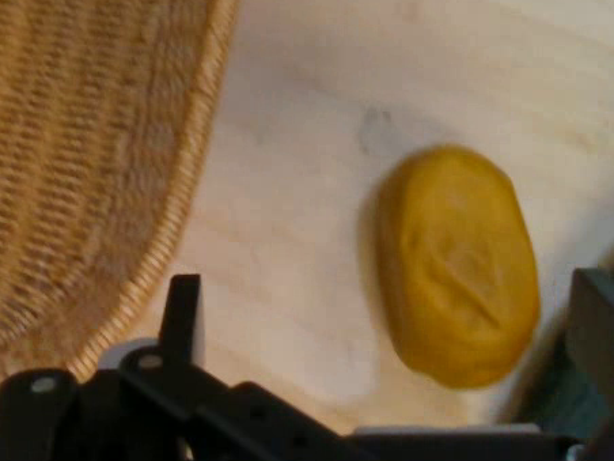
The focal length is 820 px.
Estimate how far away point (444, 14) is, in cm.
37.1
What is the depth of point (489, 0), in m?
0.370
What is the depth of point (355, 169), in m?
0.355
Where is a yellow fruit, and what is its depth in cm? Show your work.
Pixel: (455, 257)
Edges: (433, 150), (480, 385)
Size in pixels = √((480 - 433)² + (385 - 150)²) = 240 px
Physical size ≈ 8.4 cm
Depth = focal length × physical size / size in pixels = 820 × 8.4 / 240 = 28.7 cm
